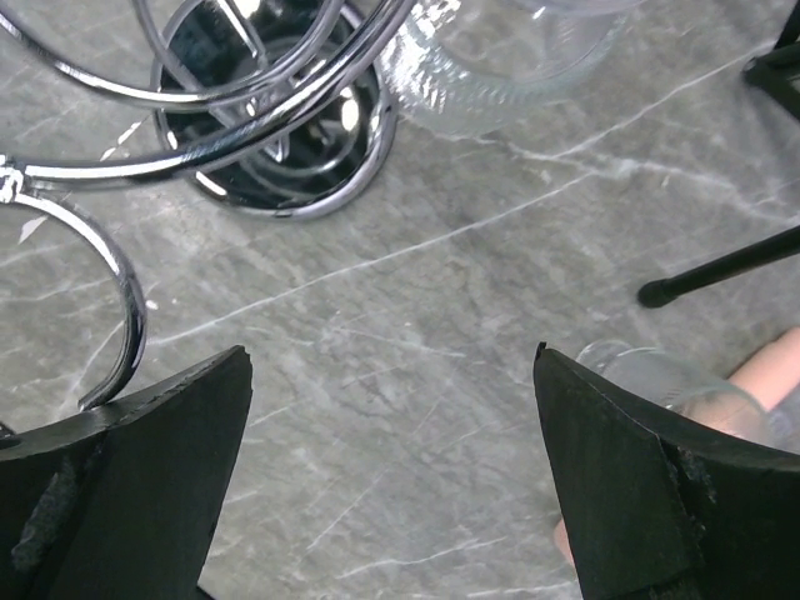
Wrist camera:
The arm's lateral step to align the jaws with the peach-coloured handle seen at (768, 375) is 256 millimetres to the right.
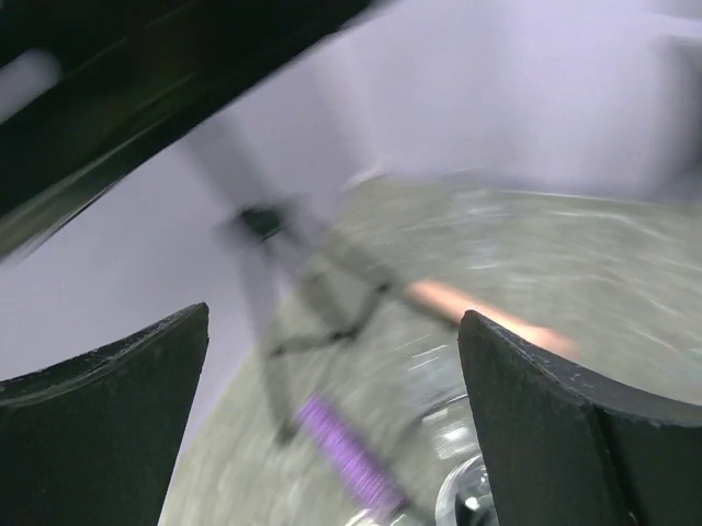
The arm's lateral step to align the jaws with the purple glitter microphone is 28 millimetres to the right.
